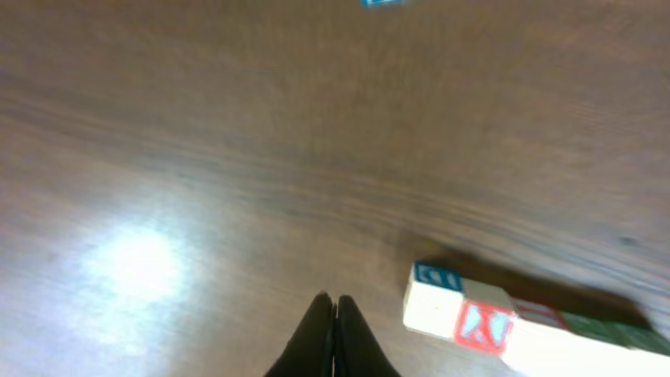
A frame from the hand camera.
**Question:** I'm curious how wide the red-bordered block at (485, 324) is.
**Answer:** roughly 2.8 cm

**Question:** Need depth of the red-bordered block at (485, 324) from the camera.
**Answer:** Around 19.3 cm.

